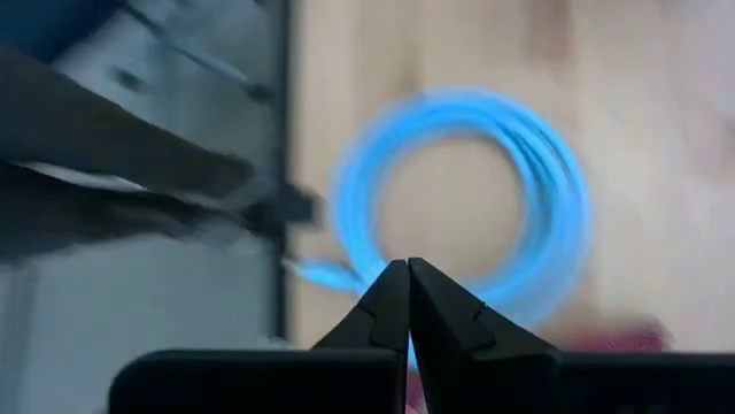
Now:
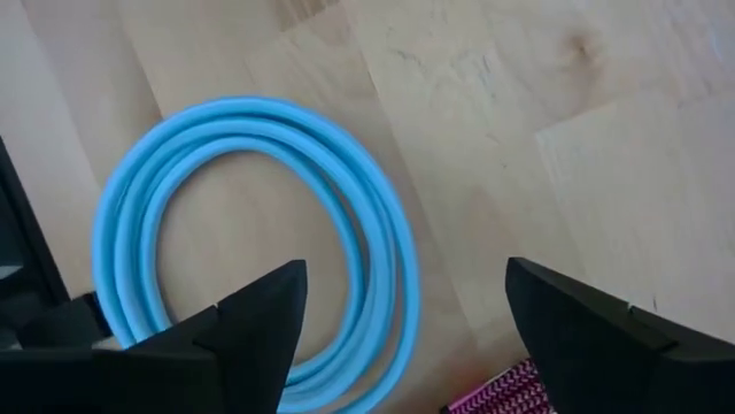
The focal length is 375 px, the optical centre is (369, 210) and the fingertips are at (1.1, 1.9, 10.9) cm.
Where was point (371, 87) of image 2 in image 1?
[578, 122]
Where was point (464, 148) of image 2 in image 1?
[635, 178]
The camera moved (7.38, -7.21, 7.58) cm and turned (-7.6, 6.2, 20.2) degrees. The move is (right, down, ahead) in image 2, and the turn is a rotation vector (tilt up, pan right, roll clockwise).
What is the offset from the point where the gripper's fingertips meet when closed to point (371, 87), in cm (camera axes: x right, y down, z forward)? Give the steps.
Same point in image 1: (578, 122)
Lens distortion: small
Corrected for the turn = (578, 122) rotated by (7.6, -6.2, -20.2) degrees = (487, 13)
Parallax in x = 487 − 371 = 116 px
Pixels from centre = 487 − 369 = 118 px
Depth = (focal length × move right − pixels from centre × move ahead) ÷ parallax = (375 × 7.38 − 118 × 7.58) ÷ 116 = (2767.5 − 894.44) ÷ 116 = 1873.06 ÷ 116 = 16.1 cm
Right of the camera = (x − centre x) × depth ÷ focal length = (371 − 369) × 16.1 ÷ 375 = 0.1 cm
Down from the camera = (y − centre y) × depth ÷ focal length = (87 − 210) × 16.1 ÷ 375 = -5.3 cm
Offset = (right, down, depth) − fingertips = (0.1, -5.3, 16.1) − (1.1, 1.9, 10.9) = (-1.0, -7.2, 5.2) cm
Between the fingers? no
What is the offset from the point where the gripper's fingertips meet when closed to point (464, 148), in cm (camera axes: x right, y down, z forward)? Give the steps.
Same point in image 1: (635, 178)
Lens distortion: small
Corrected for the turn = (635, 178) rotated by (7.6, -6.2, -20.2) degrees = (552, 51)
Parallax in y = 51 − 148 = -97 px
Pixels from centre = 51 − 210 = -159 px
Depth = (focal length × move down − pixels from centre × move ahead) ÷ parallax = (375 × (-7.21) − (-159) × 7.58) ÷ (-97) = (-2703.75 − (-1205.22)) ÷ (-97) = -1498.53 ÷ (-97) = 15.4 cm
Right of the camera = (x − centre x) × depth ÷ focal length = (464 − 369) × 15.4 ÷ 375 = 3.9 cm
Down from the camera = (y − centre y) × depth ÷ focal length = (148 − 210) × 15.4 ÷ 375 = -2.5 cm
Offset = (right, down, depth) − fingertips = (3.9, -2.5, 15.4) − (1.1, 1.9, 10.9) = (2.8, -4.4, 4.5) cm
Between the fingers? no
